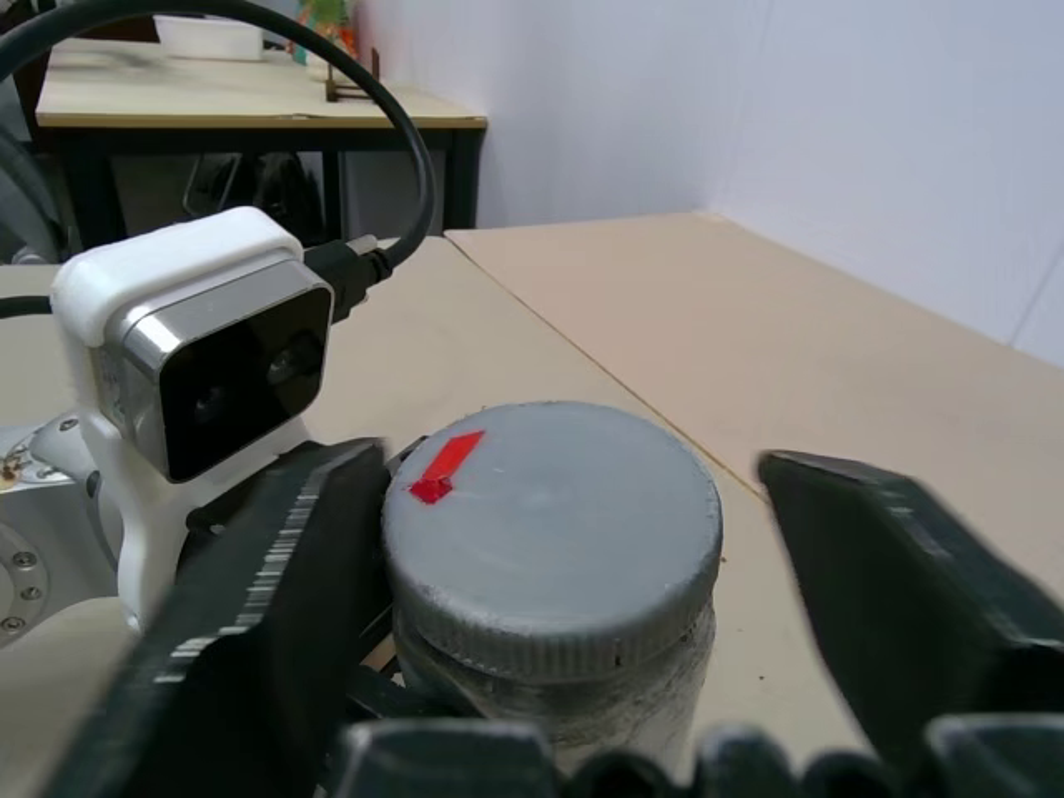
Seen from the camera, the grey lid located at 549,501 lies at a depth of 3 in.
